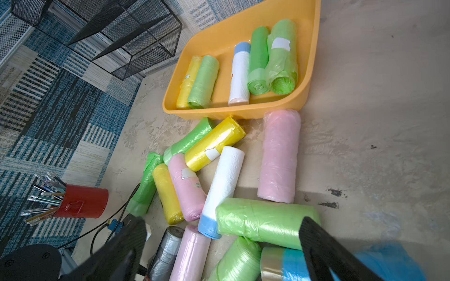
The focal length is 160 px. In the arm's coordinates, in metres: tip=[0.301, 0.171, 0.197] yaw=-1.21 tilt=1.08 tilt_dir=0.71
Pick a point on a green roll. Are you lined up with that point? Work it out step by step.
Green roll: pixel (263, 221)
Spot straight below the gripper: (282, 232)
Offset right in the picture ≈ -0.022 m
Offset up in the picture ≈ 0.013 m
Picture right, in the arm's axes = (cos(yaw), sin(yaw)) = (cos(-1.21), sin(-1.21)) = (0.353, -0.936)
Picture up, in the arm's axes = (-sin(yaw), cos(yaw)) = (0.936, 0.353)
Move = offset right × picture right + offset up × picture up = -0.022 × (0.353, -0.936) + 0.013 × (0.936, 0.353) = (0.004, 0.025) m
Target = tip + move = (0.301, 0.171) + (0.004, 0.025) = (0.305, 0.196) m
Length of the move = √(0.004² + 0.025²) = 0.025 m
Lined up (within 0.02 m)? 0.025 ≥ 0.02, so no
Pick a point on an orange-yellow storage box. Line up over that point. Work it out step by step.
Orange-yellow storage box: pixel (243, 113)
Spot straight below the gripper: (282, 232)
Offset right in the picture ≈ -0.034 m
Offset up in the picture ≈ 0.177 m
Picture right, in the arm's axes = (cos(yaw), sin(yaw)) = (cos(-1.21), sin(-1.21)) = (0.353, -0.936)
Picture up, in the arm's axes = (-sin(yaw), cos(yaw)) = (0.936, 0.353)
Move = offset right × picture right + offset up × picture up = -0.034 × (0.353, -0.936) + 0.177 × (0.936, 0.353) = (0.154, 0.094) m
Target = tip + move = (0.301, 0.171) + (0.154, 0.094) = (0.455, 0.265) m
Length of the move = √(0.154² + 0.094²) = 0.180 m
Lined up before the move (within 0.02 m)? 0.180 ≥ 0.02, so no
